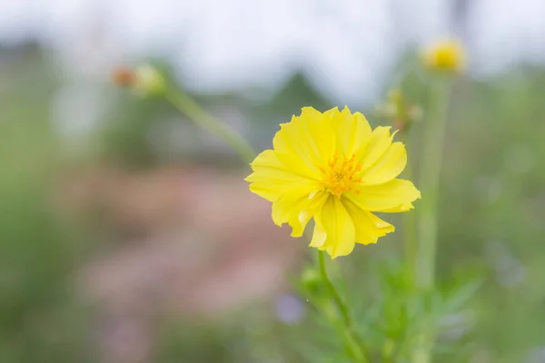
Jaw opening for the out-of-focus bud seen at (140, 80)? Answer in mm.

11 millimeters

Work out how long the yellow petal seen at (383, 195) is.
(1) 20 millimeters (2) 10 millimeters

1

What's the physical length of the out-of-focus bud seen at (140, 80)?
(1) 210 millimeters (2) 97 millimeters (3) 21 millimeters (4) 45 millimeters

3

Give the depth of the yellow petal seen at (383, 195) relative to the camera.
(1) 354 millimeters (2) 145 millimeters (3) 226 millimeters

3

